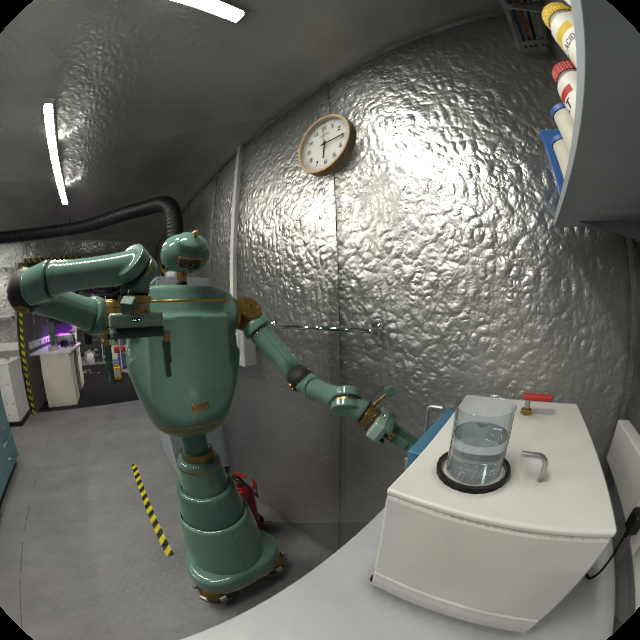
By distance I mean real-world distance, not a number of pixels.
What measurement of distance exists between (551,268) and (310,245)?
0.884 metres

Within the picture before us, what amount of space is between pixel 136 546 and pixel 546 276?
2230 millimetres

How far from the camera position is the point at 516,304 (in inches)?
21.21

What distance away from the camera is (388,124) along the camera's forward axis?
748 millimetres

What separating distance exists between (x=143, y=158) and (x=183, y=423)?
6.142 ft

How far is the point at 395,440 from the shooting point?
56.1 centimetres

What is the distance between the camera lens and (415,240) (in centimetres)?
74.0

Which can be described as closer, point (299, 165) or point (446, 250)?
point (446, 250)

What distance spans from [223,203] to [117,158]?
0.958 m

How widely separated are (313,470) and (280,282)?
3.035ft

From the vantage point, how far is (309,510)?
1155 mm

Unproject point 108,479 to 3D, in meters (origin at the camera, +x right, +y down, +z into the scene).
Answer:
(-1.772, 1.336, 1.355)

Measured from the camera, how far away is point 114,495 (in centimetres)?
120.0

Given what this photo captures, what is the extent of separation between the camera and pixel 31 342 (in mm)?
2199

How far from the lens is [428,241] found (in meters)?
0.709

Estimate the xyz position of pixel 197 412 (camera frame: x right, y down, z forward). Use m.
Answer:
(-0.367, 0.277, 0.683)

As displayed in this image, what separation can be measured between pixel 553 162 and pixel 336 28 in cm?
99.0

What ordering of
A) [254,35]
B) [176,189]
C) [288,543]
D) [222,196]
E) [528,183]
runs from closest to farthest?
[528,183]
[254,35]
[288,543]
[222,196]
[176,189]

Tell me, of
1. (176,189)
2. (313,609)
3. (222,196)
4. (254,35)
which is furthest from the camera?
(176,189)

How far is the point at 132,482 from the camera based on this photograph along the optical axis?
1.426 m

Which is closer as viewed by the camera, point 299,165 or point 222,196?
point 299,165

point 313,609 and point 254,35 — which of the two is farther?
point 254,35

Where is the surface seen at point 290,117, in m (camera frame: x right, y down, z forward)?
(-0.164, -1.122, 1.124)
